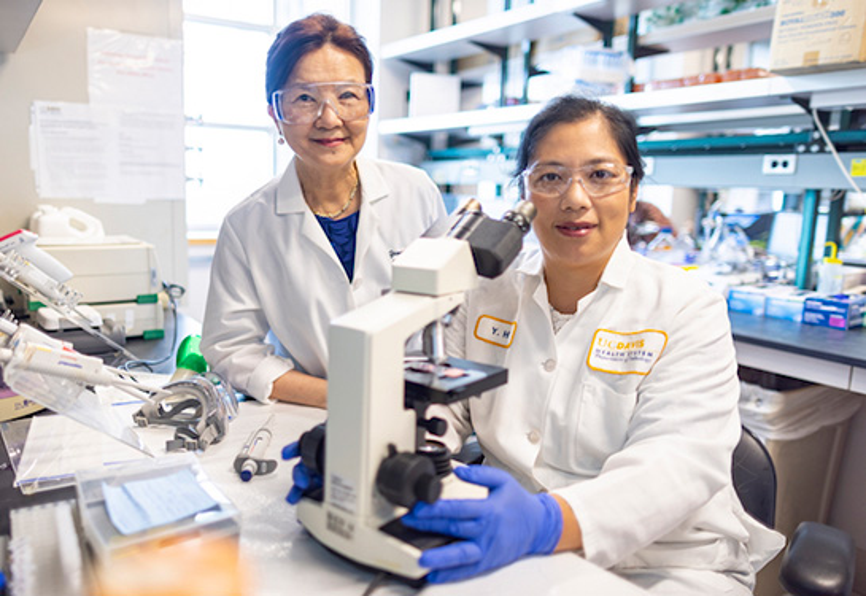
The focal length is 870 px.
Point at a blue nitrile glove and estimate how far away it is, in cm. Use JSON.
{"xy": [487, 526], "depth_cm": 87.1}
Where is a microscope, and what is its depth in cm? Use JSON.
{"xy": [402, 394], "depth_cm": 88.0}
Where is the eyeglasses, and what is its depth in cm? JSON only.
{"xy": [583, 175], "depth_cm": 117.8}
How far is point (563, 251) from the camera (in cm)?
120.2
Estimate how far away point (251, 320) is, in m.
1.474
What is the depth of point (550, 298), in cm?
127.7
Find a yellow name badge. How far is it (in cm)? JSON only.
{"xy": [626, 352], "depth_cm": 115.9}
